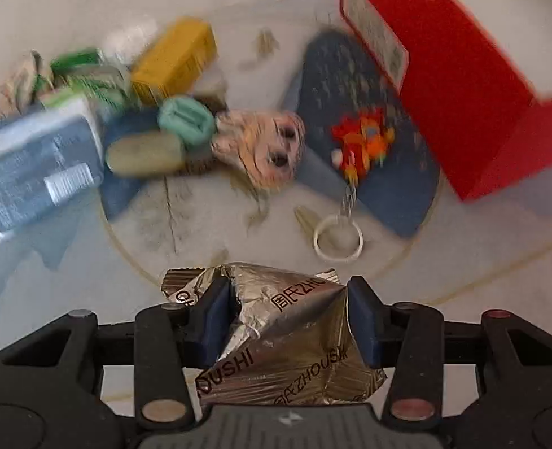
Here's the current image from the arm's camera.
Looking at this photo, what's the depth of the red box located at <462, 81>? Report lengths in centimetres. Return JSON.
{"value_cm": 20.9}
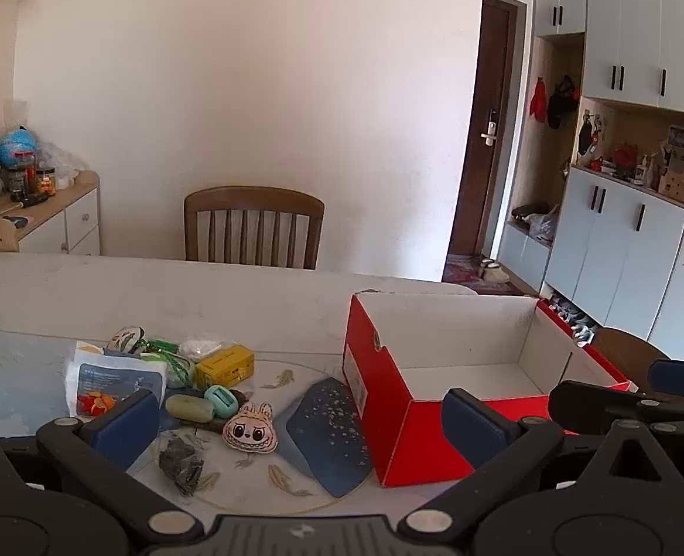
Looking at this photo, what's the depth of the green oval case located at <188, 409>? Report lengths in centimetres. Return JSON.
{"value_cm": 41.3}
